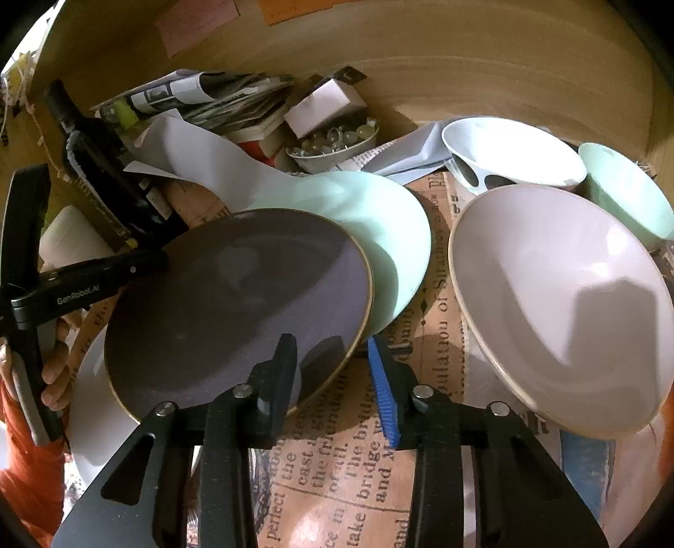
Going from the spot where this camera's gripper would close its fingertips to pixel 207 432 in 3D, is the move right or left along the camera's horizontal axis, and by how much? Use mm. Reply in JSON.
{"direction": "left", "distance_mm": 35}

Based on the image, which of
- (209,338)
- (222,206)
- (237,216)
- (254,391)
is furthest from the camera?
(222,206)

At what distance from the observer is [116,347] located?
0.131 m

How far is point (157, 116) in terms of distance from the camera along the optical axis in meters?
0.196

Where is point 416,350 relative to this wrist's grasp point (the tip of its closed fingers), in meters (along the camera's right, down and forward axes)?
(0.048, 0.003, 0.009)

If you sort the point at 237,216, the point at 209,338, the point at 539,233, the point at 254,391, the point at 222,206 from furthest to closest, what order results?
the point at 222,206 > the point at 237,216 > the point at 209,338 > the point at 539,233 > the point at 254,391

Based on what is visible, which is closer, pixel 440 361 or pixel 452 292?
pixel 440 361

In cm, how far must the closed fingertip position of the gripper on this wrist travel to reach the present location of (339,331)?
1.3

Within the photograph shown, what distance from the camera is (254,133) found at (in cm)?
23.1

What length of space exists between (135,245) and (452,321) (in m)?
0.315

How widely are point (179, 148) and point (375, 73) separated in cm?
23.6

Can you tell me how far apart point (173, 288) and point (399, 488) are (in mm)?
213

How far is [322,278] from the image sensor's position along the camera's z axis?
173mm

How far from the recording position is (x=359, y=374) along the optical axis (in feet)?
0.457

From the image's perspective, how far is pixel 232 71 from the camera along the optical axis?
0.256 meters

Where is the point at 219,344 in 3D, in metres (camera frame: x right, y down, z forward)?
(-0.075, 0.043, 0.163)

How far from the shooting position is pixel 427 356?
0.134 m

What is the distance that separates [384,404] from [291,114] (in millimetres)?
272

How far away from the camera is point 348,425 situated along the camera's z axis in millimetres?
122

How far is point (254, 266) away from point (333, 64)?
0.255m

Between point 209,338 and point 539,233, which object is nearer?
point 539,233

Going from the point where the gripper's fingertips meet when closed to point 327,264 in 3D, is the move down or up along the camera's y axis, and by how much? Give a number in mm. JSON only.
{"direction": "up", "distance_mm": 47}

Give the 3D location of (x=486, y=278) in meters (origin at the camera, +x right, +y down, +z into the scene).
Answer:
(0.087, -0.001, 0.126)

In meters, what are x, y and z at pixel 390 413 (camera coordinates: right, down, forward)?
(0.019, 0.043, 0.074)

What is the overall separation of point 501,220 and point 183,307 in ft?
0.770

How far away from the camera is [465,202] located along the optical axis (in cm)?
19.9
